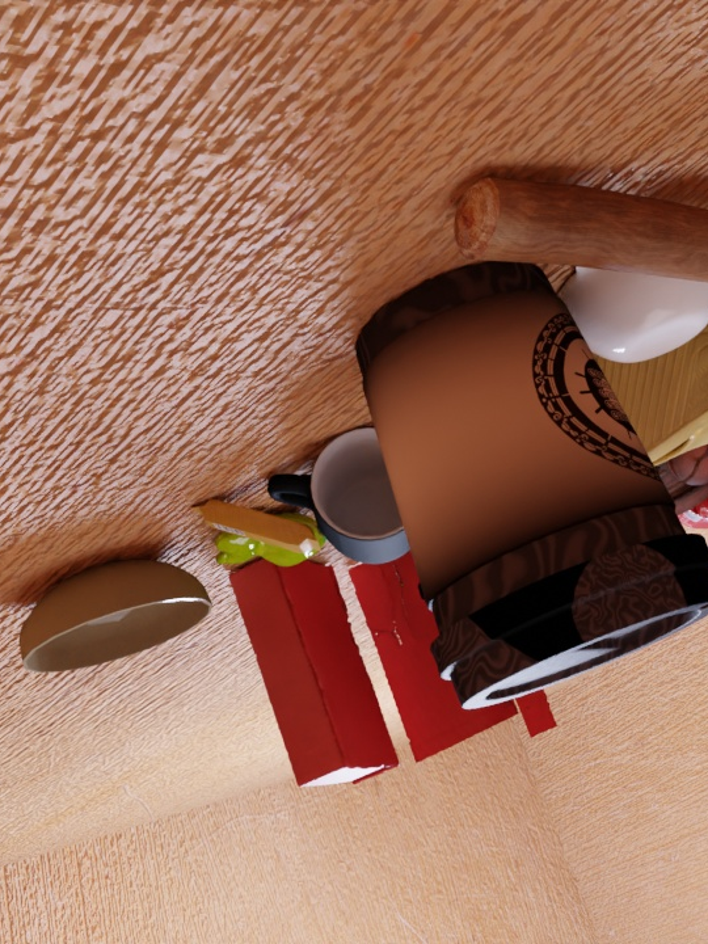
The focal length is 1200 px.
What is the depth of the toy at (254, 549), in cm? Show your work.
Edges: (215, 554), (326, 540)
True size ~ 9.2 cm
Apparent size = sqrt((326 - 215)**2 + (554 - 540)**2) = 112 px
Distance from the camera = focal length * true size / apparent size = 1200 * 9.2 / 112 = 98.6 cm
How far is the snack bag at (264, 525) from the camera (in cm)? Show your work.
Edges: (194, 506), (318, 543)
True size ~ 9.6 cm
Apparent size = sqrt((318 - 194)**2 + (543 - 506)**2) = 129 px
Distance from the camera = focal length * true size / apparent size = 1200 * 9.6 / 129 = 89.3 cm
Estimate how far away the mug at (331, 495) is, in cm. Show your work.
Edges: (347, 431), (387, 563)
True size ~ 10.3 cm
Apparent size = sqrt((387 - 347)**2 + (563 - 431)**2) = 138 px
Distance from the camera = focal length * true size / apparent size = 1200 * 10.3 / 138 = 89.6 cm
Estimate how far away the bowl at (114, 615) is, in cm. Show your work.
Edges: (19, 642), (203, 585)
True size ~ 15.5 cm
Apparent size = sqrt((203 - 19)**2 + (642 - 585)**2) = 193 px
Distance from the camera = focal length * true size / apparent size = 1200 * 15.5 / 193 = 96.4 cm
